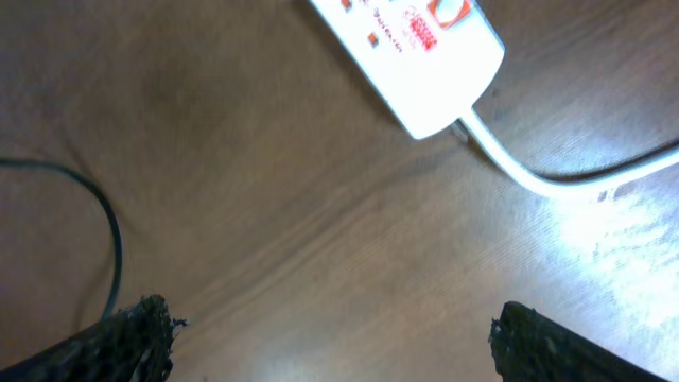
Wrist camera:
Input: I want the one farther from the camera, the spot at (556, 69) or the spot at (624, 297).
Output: The spot at (624, 297)
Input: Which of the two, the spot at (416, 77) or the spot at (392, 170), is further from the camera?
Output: The spot at (392, 170)
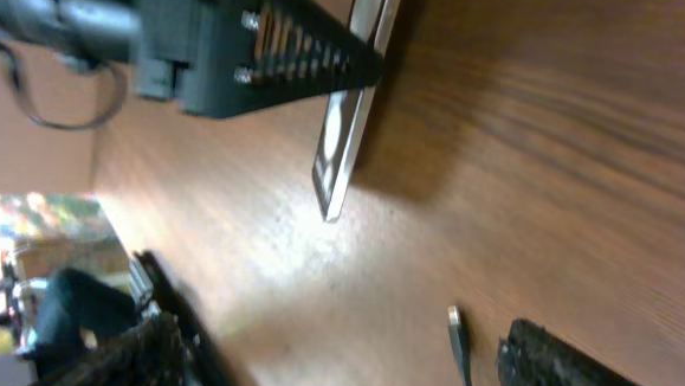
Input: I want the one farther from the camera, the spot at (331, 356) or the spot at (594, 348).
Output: The spot at (331, 356)
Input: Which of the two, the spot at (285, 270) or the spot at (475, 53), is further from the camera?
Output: The spot at (285, 270)
